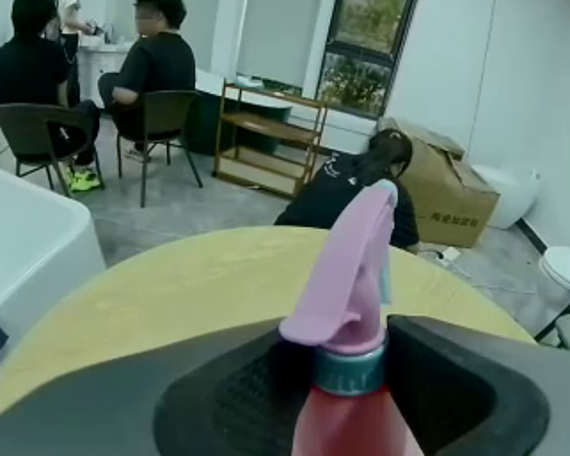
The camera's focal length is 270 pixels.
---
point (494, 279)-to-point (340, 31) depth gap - 0.76 metres
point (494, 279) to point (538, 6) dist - 2.44 metres
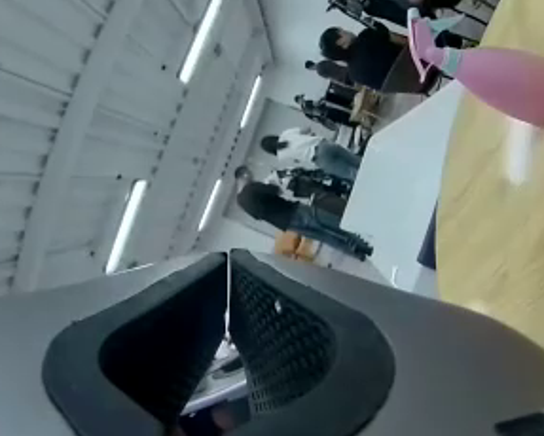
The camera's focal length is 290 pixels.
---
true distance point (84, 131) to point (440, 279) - 2.25 metres
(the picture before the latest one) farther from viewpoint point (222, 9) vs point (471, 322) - Point (222, 9)
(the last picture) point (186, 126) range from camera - 3.57 metres
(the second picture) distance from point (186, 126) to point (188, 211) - 1.31 metres
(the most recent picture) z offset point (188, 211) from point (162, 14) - 2.10 metres
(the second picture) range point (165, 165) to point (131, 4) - 2.24 metres
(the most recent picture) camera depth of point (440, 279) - 0.46 metres
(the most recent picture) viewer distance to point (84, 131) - 1.80 metres
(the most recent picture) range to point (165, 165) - 3.58 metres
